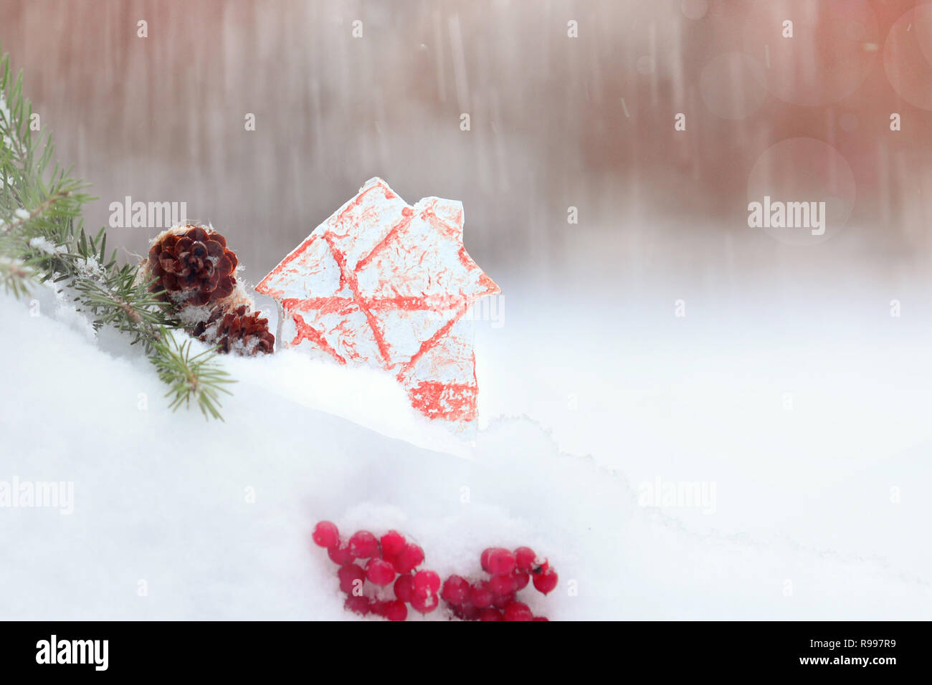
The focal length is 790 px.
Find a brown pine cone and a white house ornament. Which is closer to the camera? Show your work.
Brown pine cone: at (193, 266), depth ≈ 24.9 cm
White house ornament: at (388, 295), depth ≈ 27.7 cm
Compare the depths: 24.9 < 27.7
Answer: brown pine cone
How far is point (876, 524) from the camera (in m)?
0.309
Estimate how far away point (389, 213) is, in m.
0.282
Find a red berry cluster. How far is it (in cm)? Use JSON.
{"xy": [427, 582], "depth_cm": 21.6}
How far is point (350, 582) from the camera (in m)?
0.218
